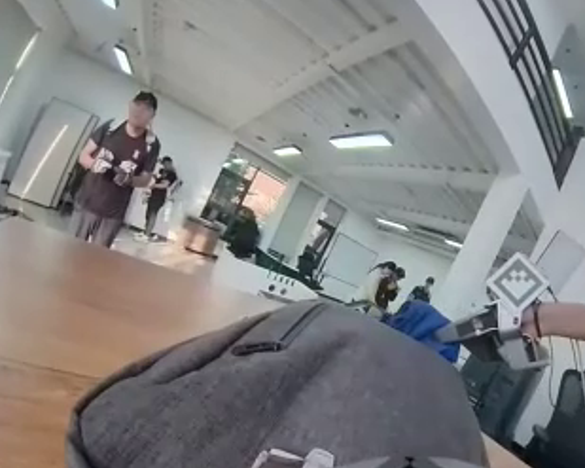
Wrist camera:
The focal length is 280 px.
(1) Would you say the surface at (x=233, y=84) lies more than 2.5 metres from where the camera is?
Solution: yep
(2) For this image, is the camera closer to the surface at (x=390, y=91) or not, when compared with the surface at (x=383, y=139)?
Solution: yep
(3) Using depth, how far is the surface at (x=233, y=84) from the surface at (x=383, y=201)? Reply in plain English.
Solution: Straight line: 3.02 metres.
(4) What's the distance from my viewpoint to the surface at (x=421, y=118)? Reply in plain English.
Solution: About 2.66 metres from the camera.
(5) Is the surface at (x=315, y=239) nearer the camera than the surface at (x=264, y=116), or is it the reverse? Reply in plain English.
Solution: the surface at (x=264, y=116)
